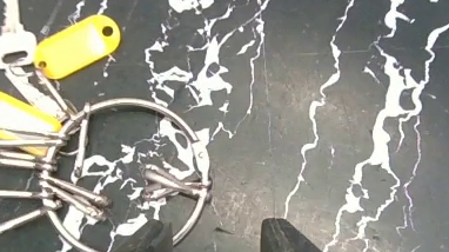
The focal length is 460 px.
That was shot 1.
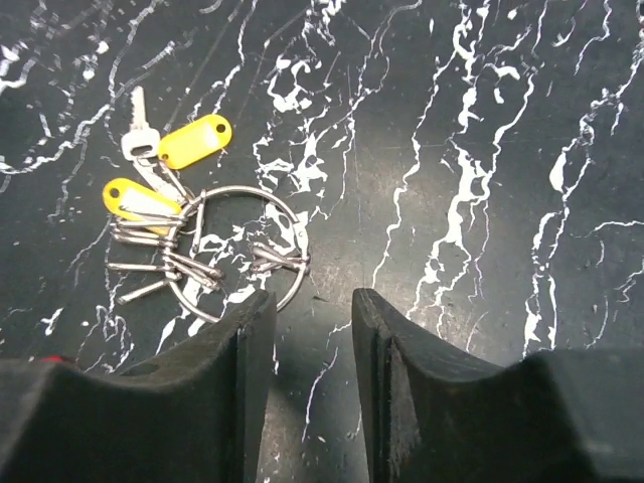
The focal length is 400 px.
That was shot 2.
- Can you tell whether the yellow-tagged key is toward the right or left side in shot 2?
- left
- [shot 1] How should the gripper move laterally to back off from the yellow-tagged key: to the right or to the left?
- right
